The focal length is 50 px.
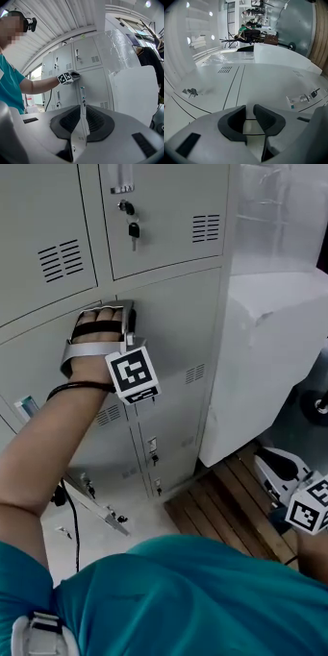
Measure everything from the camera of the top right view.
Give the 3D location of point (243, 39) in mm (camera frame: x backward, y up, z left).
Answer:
(-737, 793, 58)

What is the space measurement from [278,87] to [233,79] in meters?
0.173

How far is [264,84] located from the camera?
0.159 metres

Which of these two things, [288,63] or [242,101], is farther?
[288,63]

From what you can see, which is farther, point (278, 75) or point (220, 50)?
point (220, 50)

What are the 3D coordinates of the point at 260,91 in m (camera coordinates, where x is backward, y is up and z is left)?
(-0.139, -0.030, -0.044)

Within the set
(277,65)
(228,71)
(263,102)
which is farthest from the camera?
(277,65)

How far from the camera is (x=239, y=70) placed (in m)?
0.234

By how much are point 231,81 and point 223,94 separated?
5.6cm

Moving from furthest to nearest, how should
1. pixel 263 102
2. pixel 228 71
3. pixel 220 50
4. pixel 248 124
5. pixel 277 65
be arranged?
pixel 220 50 → pixel 277 65 → pixel 228 71 → pixel 263 102 → pixel 248 124

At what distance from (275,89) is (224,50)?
6054 millimetres

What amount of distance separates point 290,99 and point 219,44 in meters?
7.059

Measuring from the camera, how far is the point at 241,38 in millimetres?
747

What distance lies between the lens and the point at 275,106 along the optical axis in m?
0.114

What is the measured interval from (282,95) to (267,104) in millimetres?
59

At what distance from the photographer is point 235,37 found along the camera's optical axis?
818 millimetres

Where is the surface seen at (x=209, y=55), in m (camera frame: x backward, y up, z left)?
(-3.407, 2.324, 3.238)

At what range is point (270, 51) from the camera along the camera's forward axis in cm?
22.3

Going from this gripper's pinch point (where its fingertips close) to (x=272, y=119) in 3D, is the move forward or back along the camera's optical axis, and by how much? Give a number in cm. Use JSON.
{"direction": "back", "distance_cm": 6.2}

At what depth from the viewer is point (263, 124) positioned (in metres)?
0.065

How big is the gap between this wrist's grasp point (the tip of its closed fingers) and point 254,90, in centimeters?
4.2

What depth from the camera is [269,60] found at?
10.10 inches

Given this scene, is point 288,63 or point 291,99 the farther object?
point 288,63

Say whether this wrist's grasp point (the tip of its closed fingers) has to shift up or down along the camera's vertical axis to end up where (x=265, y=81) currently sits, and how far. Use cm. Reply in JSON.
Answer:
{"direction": "up", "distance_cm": 5.4}

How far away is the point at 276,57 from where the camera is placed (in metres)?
0.238

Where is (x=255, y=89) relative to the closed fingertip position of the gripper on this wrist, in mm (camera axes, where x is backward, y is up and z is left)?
(-35, 27, -12)

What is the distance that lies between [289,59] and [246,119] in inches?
15.32
